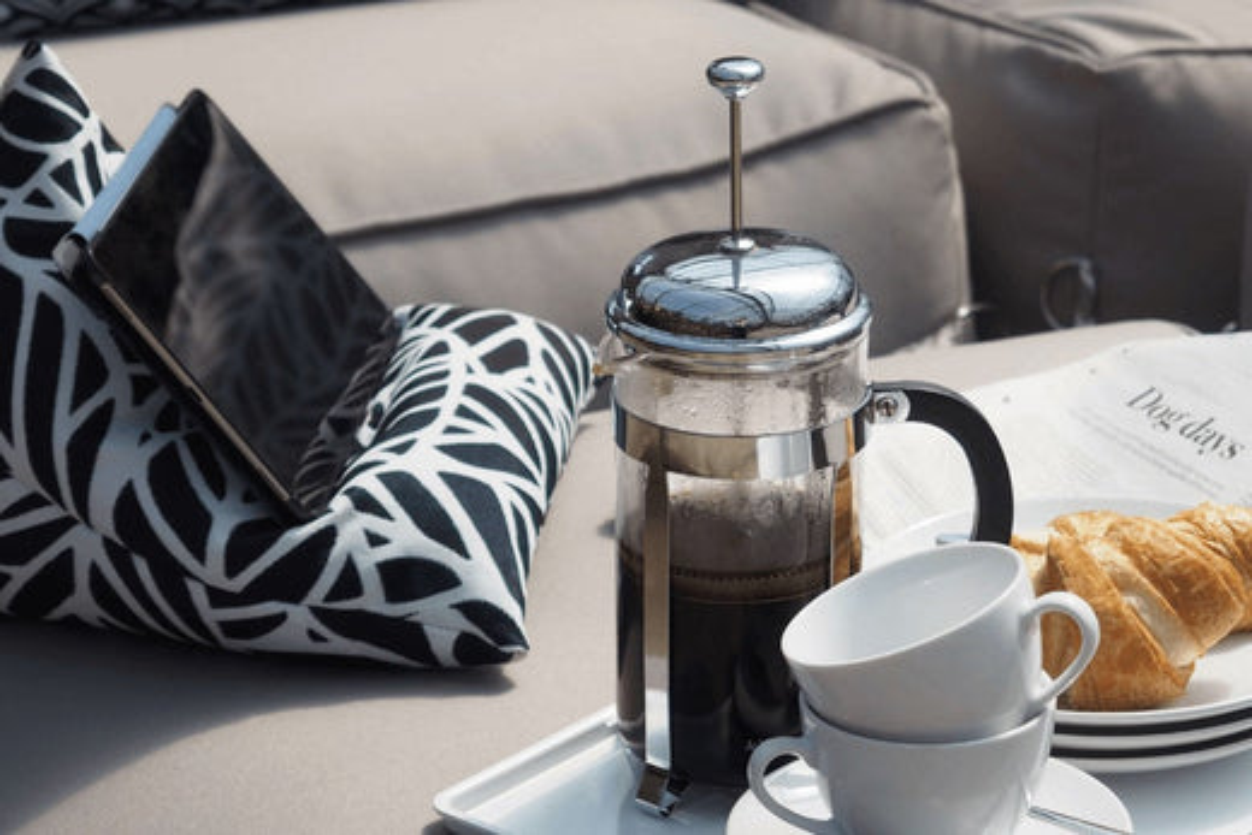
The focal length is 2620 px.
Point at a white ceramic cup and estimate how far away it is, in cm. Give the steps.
Position in the image: (932, 646)
Edges: (788, 662), (1099, 626)
Apparent size = sqrt((1099 - 788)^2 + (662 - 626)^2) = 313 px
Real size ≈ 11.3 cm
Distance from the camera = focal length * real size / apparent size = 2620 * 11.3 / 313 = 94.6 cm
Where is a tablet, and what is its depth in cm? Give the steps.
Position in the image: (237, 299)
Edges: (136, 145), (343, 468)
Apparent size = sqrt((343 - 136)^2 + (468 - 145)^2) = 384 px
Real size ≈ 18.4 cm
Distance from the camera = focal length * real size / apparent size = 2620 * 18.4 / 384 = 125.5 cm
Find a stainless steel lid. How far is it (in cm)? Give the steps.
Position in the image: (737, 277)
Edges: (721, 58), (745, 359)
Apparent size = sqrt((745 - 721)^2 + (359 - 58)^2) = 302 px
Real size ≈ 11.7 cm
Distance from the camera = focal length * real size / apparent size = 2620 * 11.7 / 302 = 101.5 cm
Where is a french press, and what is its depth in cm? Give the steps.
Position in the image: (745, 470)
Edges: (665, 809), (759, 66)
Apparent size = sqrt((759 - 665)^2 + (809 - 66)^2) = 749 px
Real size ≈ 29.6 cm
Distance from the camera = focal length * real size / apparent size = 2620 * 29.6 / 749 = 103.5 cm
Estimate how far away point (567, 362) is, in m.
1.460
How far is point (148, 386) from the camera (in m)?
1.215
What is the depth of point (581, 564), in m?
1.323
